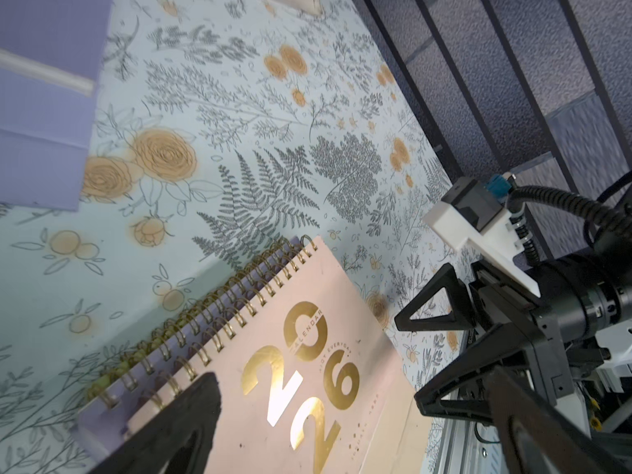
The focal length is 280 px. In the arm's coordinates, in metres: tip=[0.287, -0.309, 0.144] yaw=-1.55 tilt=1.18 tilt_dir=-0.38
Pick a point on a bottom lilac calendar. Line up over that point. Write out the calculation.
Bottom lilac calendar: pixel (96, 428)
Where the gripper would land: (236, 391)
Offset right in the image ≈ -0.055 m
Offset up in the image ≈ -0.014 m
Image right, in the arm's axes = (cos(yaw), sin(yaw)) = (cos(-1.55), sin(-1.55)) = (0.021, -1.000)
Image up, in the arm's axes = (-sin(yaw), cos(yaw)) = (1.000, 0.021)
Move = offset right · image right + offset up · image up = -0.055 · (0.021, -1.000) + (-0.014) · (1.000, 0.021) = (-0.015, 0.055) m
New position = tip + move = (0.287, -0.309) + (-0.015, 0.055) = (0.272, -0.254) m
Distance to move = √((-0.015)² + 0.055²) = 0.057 m
Lined up before moving (within 0.02 m)? 0.057 ≥ 0.02, so no
